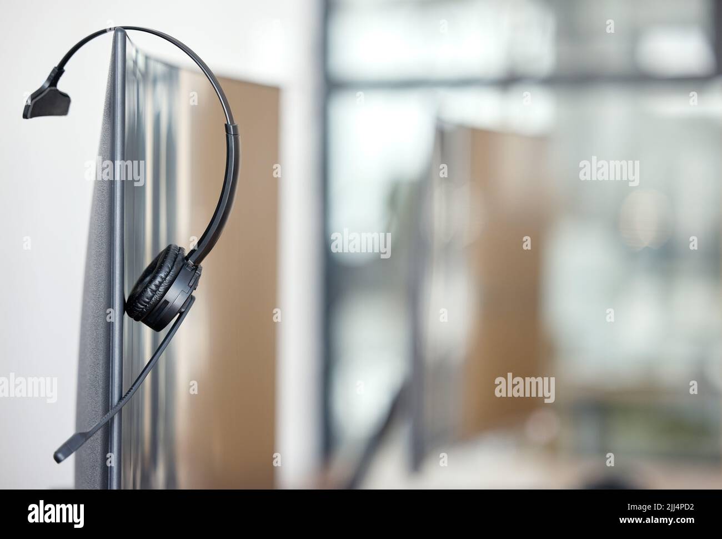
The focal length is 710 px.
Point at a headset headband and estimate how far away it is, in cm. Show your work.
Position in the image: (61, 106)
Opposite edges: (64, 58), (235, 193)
Span in the image = sqrt((235 - 64)^2 + (193 - 58)^2) = 218 px
Physical span: about 15.5 cm
Distance = focal length * physical span / span in the image = 710 * 15.5 / 218 = 50.5 cm
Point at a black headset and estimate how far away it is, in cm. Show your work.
Position in the image: (174, 261)
Opposite edges: (127, 402), (145, 29)
Span in the image = sqrt((145 - 127)^2 + (402 - 29)^2) = 373 px
Physical span: about 25.5 cm
Distance = focal length * physical span / span in the image = 710 * 25.5 / 373 = 48.5 cm
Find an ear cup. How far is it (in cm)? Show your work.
Position in the image: (154, 282)
Opposite edges: (130, 317), (180, 247)
Span in the image = sqrt((180 - 130)^2 + (317 - 247)^2) = 86 px
Physical span: about 5.8 cm
Distance = focal length * physical span / span in the image = 710 * 5.8 / 86 = 47.9 cm
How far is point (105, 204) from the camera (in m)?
0.497
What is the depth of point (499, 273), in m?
0.729
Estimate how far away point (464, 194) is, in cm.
72.0
